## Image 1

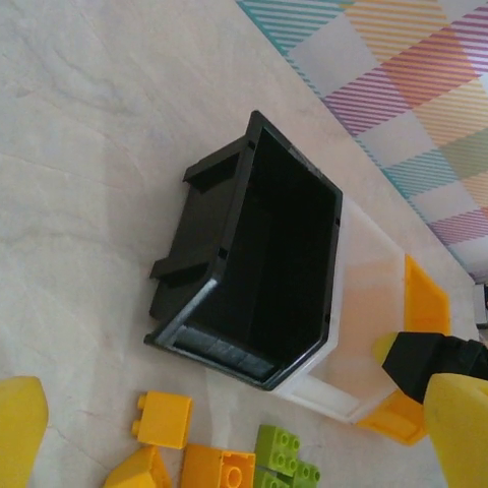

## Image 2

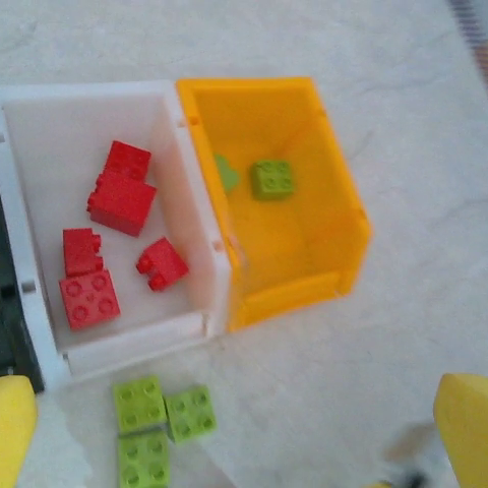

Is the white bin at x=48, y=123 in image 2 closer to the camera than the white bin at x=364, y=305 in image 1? Yep.
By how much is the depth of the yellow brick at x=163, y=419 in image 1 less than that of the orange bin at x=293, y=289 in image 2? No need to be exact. 5 centimeters.
